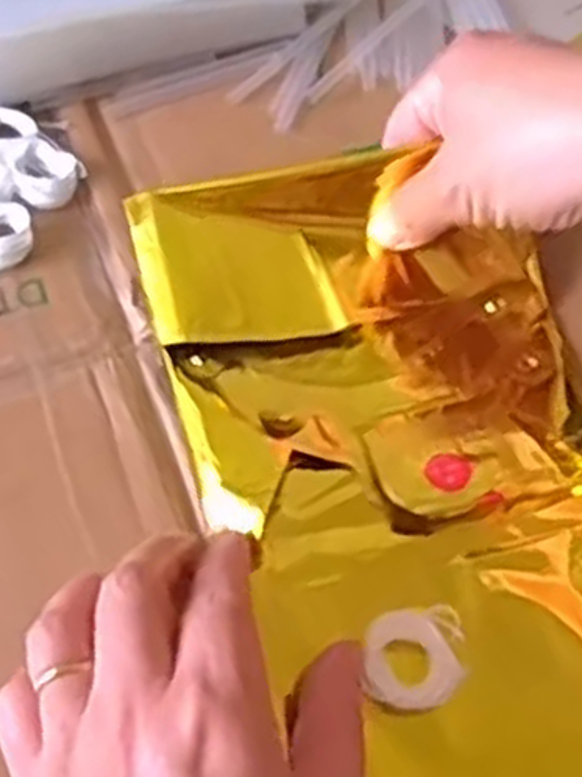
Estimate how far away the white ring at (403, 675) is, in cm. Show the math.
Endpoints: (415, 608), (415, 713)
Actual span: about 3.2 cm
Apparent span = 713 - 608 = 105 px
Focal length: about 1140 px
Depth = focal length * actual span / apparent span = 1140 * 3.2 / 105 = 34.7 cm
